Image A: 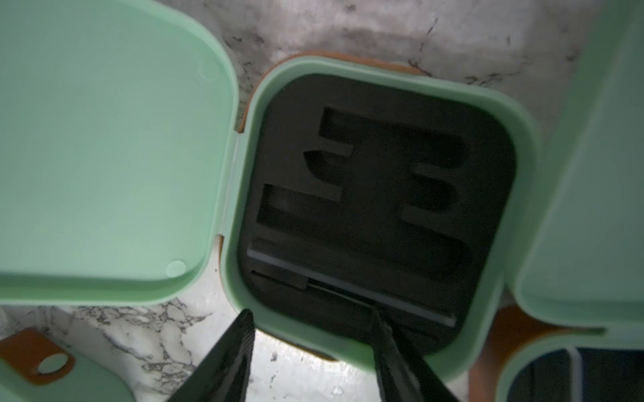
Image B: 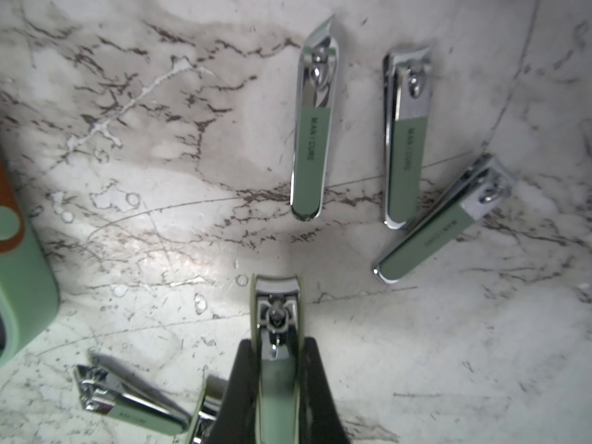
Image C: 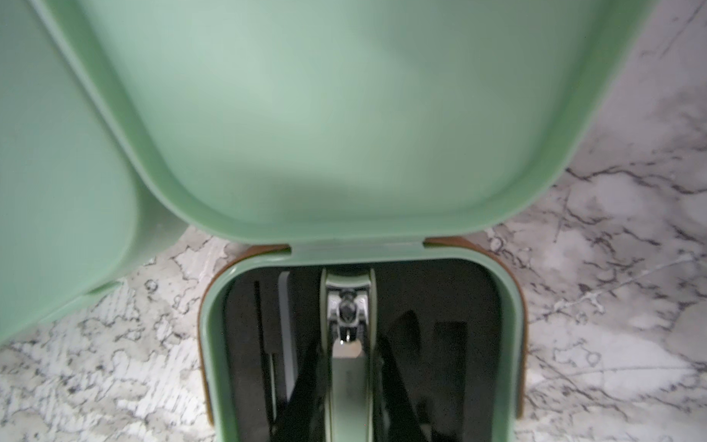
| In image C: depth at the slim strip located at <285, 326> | 9.7cm. |
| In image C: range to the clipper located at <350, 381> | 8.8cm. |
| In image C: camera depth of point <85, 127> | 6.2cm. |
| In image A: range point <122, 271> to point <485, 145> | 16.4cm. |
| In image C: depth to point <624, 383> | 11.3cm. |
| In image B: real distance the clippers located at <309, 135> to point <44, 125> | 9.9cm. |
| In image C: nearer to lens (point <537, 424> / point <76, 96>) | Point <76, 96>. |
